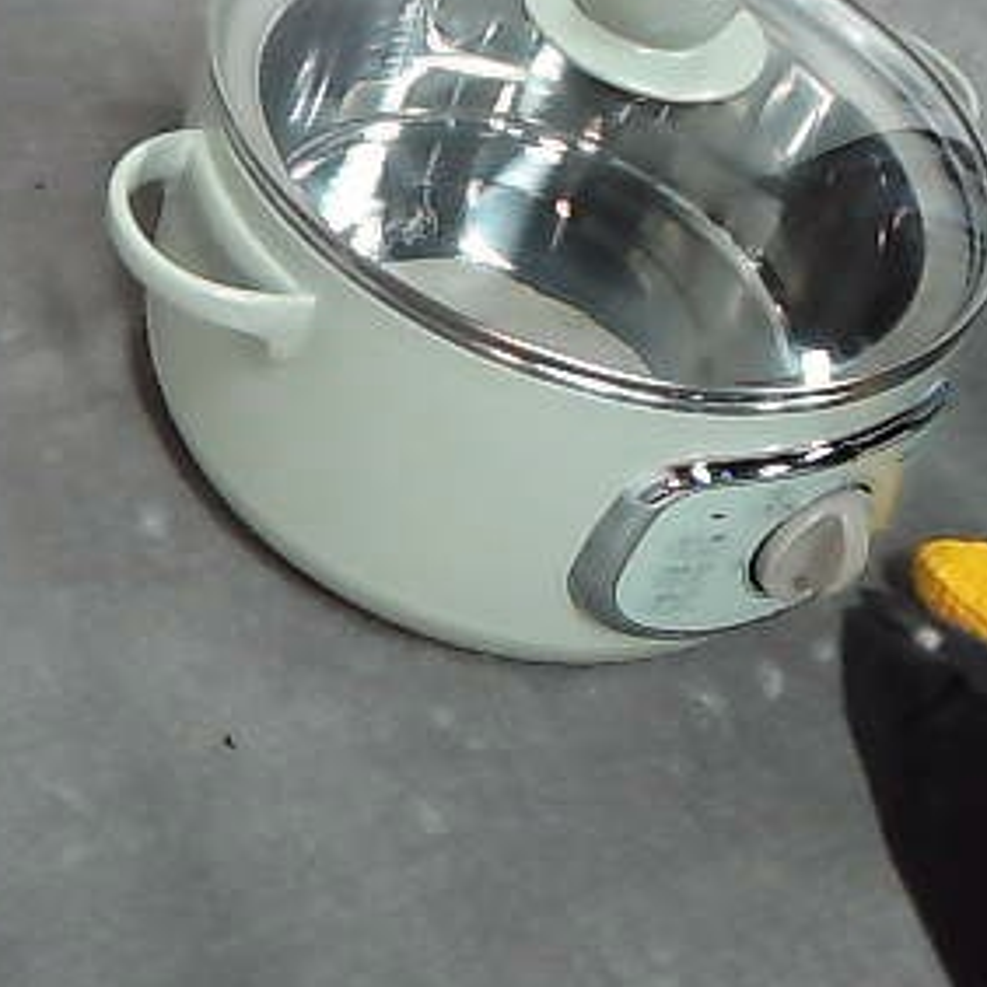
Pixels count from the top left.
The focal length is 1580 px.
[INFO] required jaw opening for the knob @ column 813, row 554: 3.4 centimeters
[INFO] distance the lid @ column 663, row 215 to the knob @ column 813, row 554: 18.0 centimeters
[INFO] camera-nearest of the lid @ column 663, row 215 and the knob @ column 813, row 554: the knob
